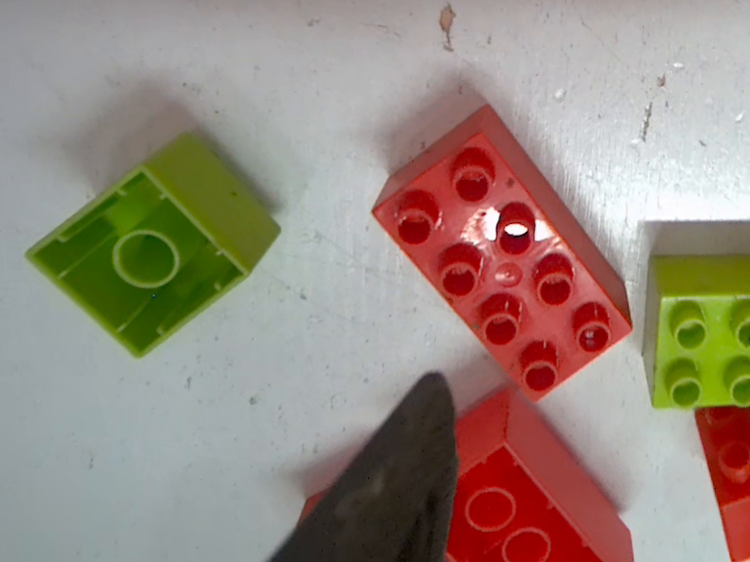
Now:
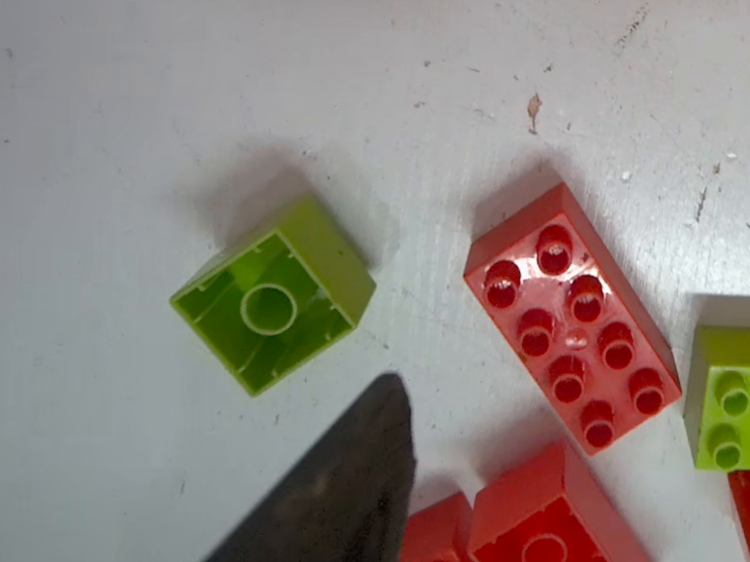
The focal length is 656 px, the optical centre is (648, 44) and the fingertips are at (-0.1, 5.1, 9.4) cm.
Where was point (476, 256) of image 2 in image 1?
[389, 191]
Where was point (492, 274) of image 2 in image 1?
[403, 207]
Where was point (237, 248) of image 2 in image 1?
[105, 193]
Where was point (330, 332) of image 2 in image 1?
[220, 281]
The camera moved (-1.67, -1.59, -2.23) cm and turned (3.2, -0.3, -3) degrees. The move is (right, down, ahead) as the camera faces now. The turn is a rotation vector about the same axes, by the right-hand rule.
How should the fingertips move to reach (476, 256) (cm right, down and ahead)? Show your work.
Same point in image 1: (389, 191)
Lens distortion: small
Corrected for the turn = (389, 191) rotated by (-3.2, 0.3, 3) degrees = (381, 216)
Shift in x = 381 − 476 = -95 px
Pixels from centre = 381 − 648 = -267 px
Depth = (focal length × move right − pixels from centre × move ahead) / shift = (656 × (-1.67) − (-267) × (-2.23)) / (-95) = (-1095.52 − 595.41) / (-95) = -1690.93 / (-95) = 17.8 cm
Right of the camera ≈ -4.7 cm
Down from the camera ≈ 5.4 cm
From the fingertips = (right, down, depth) − fingertips = (-4.7, 5.4, 17.8) − (-0.1, 5.1, 9.4) = (-4.6, 0.3, 8.4) cm
Between the fingers? no
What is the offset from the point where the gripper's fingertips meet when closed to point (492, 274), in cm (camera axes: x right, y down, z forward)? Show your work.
Same point in image 1: (403, 207)
Lens distortion: small
Corrected for the turn = (403, 207) rotated by (-3.2, 0.3, 3) degrees = (394, 233)
Shift in x = 394 − 492 = -98 px
Pixels from centre = 394 − 648 = -254 px
Depth = (focal length × move right − pixels from centre × move ahead) / shift = (656 × (-1.67) − (-254) × (-2.23)) / (-98) = (-1095.52 − 566.42) / (-98) = -1661.94 / (-98) = 17.0 cm
Right of the camera ≈ -4.0 cm
Down from the camera ≈ 5.6 cm
From the fingertips = (right, down, depth) − fingertips = (-4.0, 5.6, 17.0) − (-0.1, 5.1, 9.4) = (-3.9, 0.5, 7.6) cm
Between the fingers? no
